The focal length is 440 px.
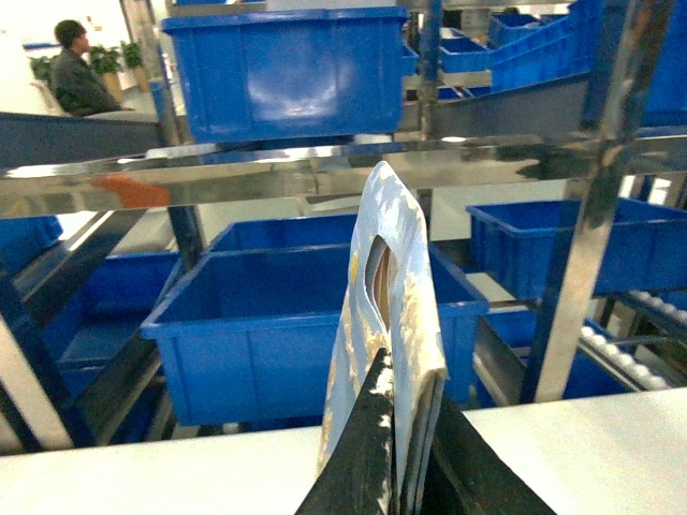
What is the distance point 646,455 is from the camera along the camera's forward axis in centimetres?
49.5

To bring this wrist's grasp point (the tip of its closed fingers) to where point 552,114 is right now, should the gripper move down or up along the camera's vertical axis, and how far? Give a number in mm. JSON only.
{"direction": "up", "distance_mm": 202}

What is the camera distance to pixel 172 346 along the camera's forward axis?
0.571 metres

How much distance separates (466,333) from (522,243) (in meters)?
0.417

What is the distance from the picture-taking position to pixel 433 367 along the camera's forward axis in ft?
0.218

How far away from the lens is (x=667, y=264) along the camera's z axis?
39.38 inches

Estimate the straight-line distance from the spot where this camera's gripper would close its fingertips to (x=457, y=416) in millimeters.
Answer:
29

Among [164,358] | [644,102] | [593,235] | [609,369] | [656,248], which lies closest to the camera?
[644,102]

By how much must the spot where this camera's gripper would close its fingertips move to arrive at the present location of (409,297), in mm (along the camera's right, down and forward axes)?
(1, -17, -20)

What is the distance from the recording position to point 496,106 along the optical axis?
2.212 ft

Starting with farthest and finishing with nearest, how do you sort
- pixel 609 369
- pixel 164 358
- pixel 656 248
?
pixel 656 248 → pixel 609 369 → pixel 164 358

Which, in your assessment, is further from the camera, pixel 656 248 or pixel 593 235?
pixel 656 248

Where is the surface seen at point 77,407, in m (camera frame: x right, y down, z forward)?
(-0.356, 0.182, 0.552)

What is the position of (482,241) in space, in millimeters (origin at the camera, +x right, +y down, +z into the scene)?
(334, -64, 1140)

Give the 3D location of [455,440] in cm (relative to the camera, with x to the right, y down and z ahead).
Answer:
(1.6, 2.8, 6.8)

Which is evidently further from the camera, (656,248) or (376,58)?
(656,248)

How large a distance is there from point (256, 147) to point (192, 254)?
1.969 feet

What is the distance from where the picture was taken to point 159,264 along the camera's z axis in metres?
1.333

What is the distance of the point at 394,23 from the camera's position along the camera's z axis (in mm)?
602

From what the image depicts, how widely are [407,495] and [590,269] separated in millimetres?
469

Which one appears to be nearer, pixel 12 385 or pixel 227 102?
pixel 12 385

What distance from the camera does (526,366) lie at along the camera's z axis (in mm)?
584

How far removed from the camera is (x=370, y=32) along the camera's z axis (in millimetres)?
605

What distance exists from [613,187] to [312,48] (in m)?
0.430

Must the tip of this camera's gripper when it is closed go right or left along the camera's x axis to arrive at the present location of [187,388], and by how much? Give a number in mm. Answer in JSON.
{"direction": "left", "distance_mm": 240}

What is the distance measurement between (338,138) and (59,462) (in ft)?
1.865

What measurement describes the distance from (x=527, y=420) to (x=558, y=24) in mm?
622
